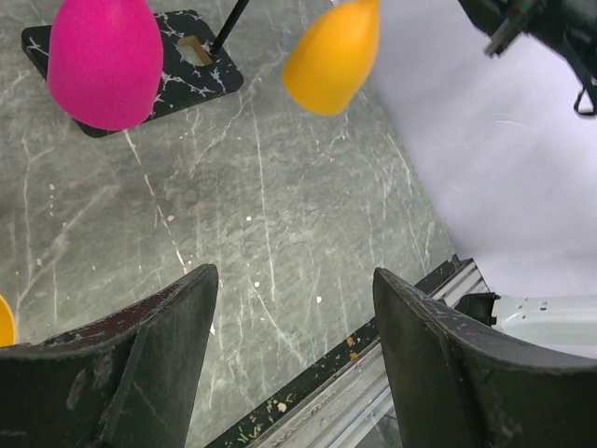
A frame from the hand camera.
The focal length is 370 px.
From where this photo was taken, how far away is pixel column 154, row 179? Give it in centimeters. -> 45.9 centimetres
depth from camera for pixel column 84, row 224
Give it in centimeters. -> 39.4 centimetres
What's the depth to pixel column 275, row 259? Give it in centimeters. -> 52.7 centimetres
